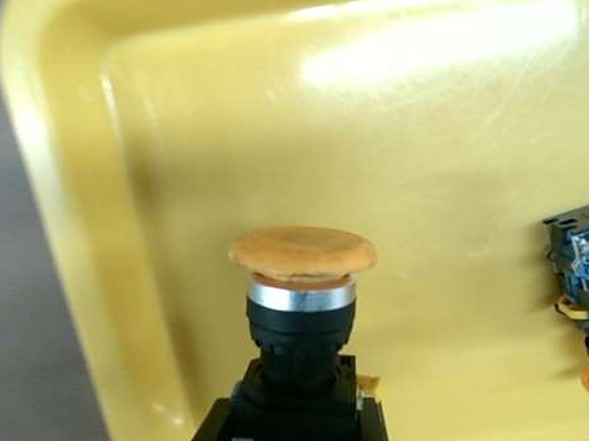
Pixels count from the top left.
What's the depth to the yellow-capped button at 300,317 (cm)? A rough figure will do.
13 centimeters
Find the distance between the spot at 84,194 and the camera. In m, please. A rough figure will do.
0.20 meters
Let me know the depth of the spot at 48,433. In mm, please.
247 millimeters
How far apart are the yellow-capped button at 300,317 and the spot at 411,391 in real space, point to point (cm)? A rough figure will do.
13 centimeters
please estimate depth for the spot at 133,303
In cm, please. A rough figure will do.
21 centimeters
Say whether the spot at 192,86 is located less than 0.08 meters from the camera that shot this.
no
